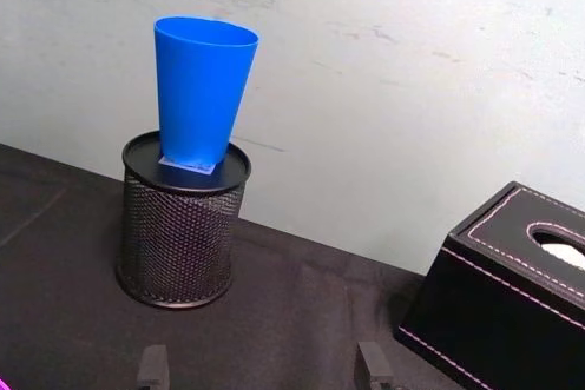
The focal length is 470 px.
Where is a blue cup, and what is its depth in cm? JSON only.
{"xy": [203, 55], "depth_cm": 25.3}
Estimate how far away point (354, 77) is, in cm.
58.6
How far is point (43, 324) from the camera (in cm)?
29.6
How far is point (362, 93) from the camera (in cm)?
59.3
